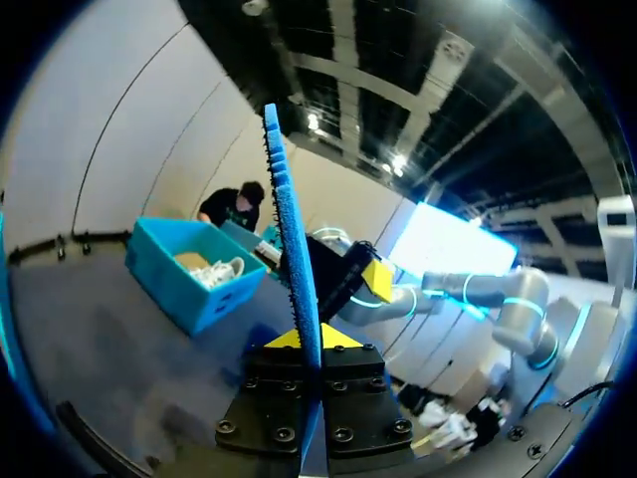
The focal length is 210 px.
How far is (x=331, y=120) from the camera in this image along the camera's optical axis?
532.1 centimetres

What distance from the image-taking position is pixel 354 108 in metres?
4.339

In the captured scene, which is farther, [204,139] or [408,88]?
[408,88]

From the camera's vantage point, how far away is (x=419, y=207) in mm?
1789

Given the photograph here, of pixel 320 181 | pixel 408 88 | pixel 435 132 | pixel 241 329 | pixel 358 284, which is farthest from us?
pixel 435 132

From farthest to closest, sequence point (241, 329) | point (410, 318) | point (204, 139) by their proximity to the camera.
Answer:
point (410, 318) > point (204, 139) > point (241, 329)

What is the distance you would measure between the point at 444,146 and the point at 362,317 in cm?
484.2

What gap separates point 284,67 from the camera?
3829 mm

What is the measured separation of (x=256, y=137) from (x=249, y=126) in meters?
0.181

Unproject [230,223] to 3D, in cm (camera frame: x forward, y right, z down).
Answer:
(137.2, -59.7, -14.2)

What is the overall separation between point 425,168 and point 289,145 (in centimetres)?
392.4

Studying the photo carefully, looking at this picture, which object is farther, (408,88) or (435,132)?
(435,132)

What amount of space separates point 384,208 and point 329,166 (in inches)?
35.24

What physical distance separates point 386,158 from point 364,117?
150.8 cm

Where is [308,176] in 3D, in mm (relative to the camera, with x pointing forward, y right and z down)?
(2658, -112, -879)

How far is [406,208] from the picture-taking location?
2193 mm

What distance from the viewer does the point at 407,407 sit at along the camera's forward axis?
1.625 meters

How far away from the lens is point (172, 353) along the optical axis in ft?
1.016

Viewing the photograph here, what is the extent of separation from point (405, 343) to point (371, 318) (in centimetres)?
203.7

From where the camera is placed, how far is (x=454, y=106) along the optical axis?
102.51 inches

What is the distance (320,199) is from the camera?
2554mm

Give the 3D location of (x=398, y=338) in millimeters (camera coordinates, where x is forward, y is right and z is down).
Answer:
(2060, 915, 1049)

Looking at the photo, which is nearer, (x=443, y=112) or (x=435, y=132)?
(x=443, y=112)
